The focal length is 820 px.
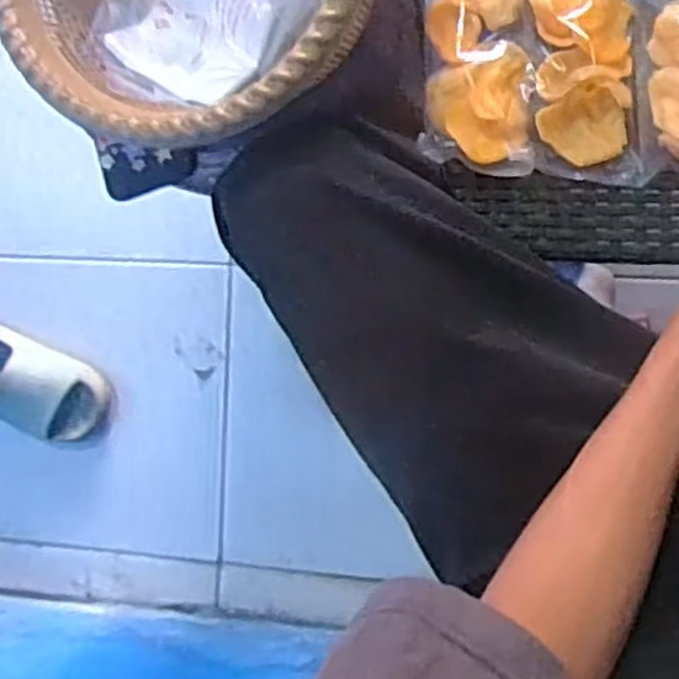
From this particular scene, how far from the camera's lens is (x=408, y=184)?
21.61 inches

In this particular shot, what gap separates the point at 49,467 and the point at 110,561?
0.514 feet

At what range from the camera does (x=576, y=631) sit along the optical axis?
412 mm

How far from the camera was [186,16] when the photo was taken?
2.036ft

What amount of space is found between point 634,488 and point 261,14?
0.405 meters

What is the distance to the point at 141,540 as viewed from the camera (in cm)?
128.2

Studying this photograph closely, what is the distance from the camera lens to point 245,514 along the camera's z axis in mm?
1232

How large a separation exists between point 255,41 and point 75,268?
2.532 ft

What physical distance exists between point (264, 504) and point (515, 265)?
770mm

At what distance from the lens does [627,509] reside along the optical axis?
1.370 feet

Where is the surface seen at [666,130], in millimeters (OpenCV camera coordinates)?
(220, -140, 510)

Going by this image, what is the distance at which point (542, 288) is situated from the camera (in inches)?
21.02

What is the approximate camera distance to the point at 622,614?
41.8 centimetres

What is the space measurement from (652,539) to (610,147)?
10.28 inches

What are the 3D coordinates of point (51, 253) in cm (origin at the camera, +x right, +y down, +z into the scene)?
(-40.5, -14.3, 134.8)

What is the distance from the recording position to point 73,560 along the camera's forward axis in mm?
1346

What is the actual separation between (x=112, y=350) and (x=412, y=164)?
782mm

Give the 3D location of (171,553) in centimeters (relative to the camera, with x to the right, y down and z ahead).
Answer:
(-20.2, 27.2, 127.0)
